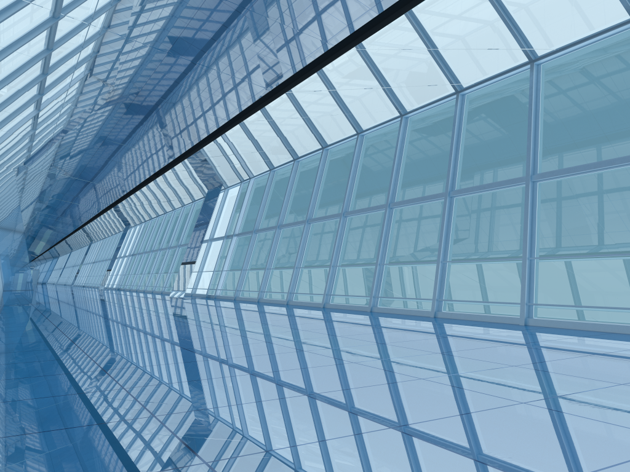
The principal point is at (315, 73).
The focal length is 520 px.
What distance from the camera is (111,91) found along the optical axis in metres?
9.63

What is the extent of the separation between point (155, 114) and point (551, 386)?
8425mm

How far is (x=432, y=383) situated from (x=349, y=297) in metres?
36.1

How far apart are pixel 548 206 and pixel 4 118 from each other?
49.8 meters

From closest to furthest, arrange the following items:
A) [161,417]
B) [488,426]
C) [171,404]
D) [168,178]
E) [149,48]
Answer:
1. [488,426]
2. [161,417]
3. [171,404]
4. [149,48]
5. [168,178]

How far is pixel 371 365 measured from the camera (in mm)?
4592

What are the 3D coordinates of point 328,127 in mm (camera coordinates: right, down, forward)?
(323, 1313, 12733)

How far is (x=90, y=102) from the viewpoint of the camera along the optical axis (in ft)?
33.9

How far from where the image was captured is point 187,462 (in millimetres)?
2297

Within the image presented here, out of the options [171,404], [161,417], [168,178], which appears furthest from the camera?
[168,178]

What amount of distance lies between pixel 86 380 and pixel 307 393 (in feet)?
6.21

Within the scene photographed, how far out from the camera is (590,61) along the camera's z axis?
185ft

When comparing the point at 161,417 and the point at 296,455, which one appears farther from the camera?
the point at 161,417

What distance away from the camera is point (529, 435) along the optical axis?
8.47ft

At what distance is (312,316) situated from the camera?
10.1 meters

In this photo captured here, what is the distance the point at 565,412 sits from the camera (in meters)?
2.98

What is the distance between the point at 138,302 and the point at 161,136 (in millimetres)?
8671

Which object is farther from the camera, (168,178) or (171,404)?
(168,178)

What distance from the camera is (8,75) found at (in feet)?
31.7

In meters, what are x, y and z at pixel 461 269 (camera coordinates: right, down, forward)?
(12.43, 16.66, 44.31)

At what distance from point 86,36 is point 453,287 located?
42623 mm

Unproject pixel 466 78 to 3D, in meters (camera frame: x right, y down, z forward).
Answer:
(2.98, 0.09, 10.23)

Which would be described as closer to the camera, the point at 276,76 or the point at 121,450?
the point at 121,450
